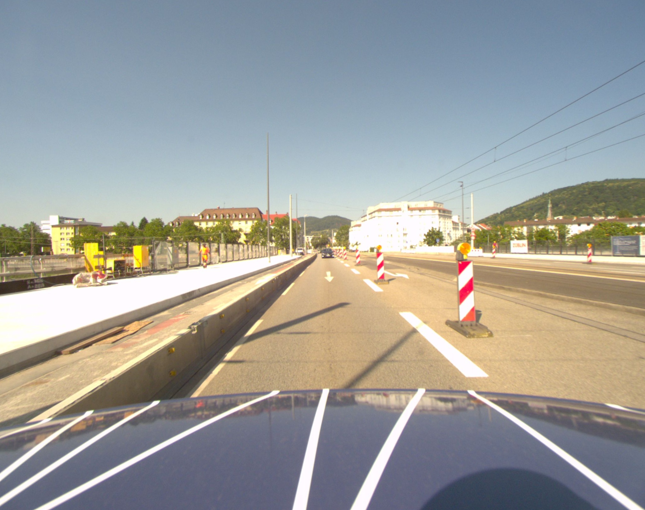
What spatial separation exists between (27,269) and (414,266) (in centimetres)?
1798

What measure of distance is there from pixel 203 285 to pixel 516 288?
11.2m

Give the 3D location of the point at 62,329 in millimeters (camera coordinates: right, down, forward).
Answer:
(-5028, 1441, 5586)

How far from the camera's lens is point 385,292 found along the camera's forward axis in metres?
9.88

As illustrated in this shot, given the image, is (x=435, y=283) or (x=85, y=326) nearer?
(x=85, y=326)

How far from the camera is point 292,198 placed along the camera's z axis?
4392cm

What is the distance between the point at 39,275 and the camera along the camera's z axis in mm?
10628

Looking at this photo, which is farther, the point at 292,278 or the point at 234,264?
the point at 234,264

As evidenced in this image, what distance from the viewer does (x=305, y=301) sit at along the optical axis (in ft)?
28.0

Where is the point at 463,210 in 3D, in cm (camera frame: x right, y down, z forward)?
(2372, -755, 4709)

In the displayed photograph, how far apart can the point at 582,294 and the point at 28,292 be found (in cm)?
1755

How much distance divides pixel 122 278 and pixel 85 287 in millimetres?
3594

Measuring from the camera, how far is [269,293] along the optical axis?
28.3 feet

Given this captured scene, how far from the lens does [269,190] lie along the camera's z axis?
2607 centimetres

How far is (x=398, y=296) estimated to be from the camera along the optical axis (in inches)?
346

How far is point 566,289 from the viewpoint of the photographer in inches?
321

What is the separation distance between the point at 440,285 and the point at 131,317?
9722 mm

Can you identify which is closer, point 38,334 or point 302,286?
point 38,334

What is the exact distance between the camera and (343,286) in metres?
11.5

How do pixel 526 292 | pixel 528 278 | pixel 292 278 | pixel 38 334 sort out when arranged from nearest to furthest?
pixel 38 334
pixel 526 292
pixel 528 278
pixel 292 278

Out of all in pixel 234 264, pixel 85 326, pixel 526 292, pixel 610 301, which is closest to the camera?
pixel 85 326

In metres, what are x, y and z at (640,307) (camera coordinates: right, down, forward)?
(6.65, 1.09, 5.87)

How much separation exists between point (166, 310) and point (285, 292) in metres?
3.91
